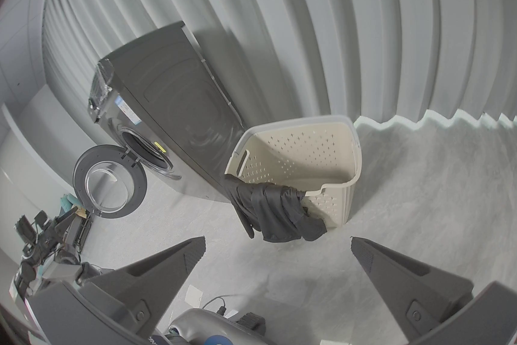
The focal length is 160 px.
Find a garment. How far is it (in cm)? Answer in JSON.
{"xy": [275, 209], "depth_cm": 40.2}
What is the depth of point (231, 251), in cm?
66.3
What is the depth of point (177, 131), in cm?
51.8
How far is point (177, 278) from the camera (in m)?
0.063
